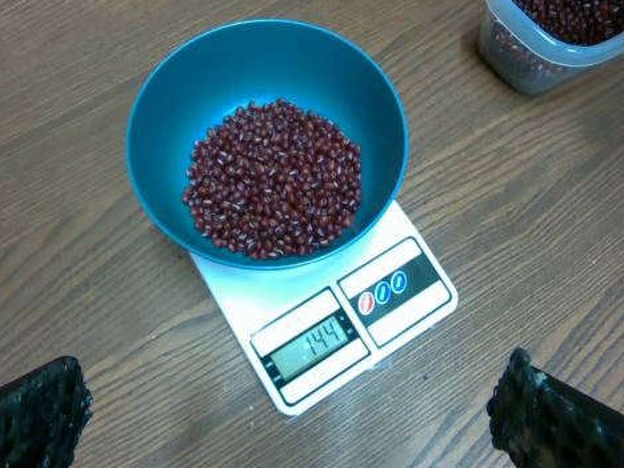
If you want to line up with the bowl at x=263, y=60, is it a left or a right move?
left
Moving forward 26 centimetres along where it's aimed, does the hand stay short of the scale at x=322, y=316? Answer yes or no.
No.
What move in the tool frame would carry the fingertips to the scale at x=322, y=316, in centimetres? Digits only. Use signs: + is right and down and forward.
1.7, 11.9, 17.9
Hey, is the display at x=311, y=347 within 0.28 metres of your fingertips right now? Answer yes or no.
Yes.
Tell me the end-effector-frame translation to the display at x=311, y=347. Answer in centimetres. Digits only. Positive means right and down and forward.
0.9, 13.5, 16.5
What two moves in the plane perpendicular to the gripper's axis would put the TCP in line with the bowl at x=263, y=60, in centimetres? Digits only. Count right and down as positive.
-2.5, -4.4
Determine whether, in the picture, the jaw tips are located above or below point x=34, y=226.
Below.
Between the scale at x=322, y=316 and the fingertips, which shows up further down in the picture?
The fingertips.
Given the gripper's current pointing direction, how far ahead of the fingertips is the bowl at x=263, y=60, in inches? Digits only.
10.2
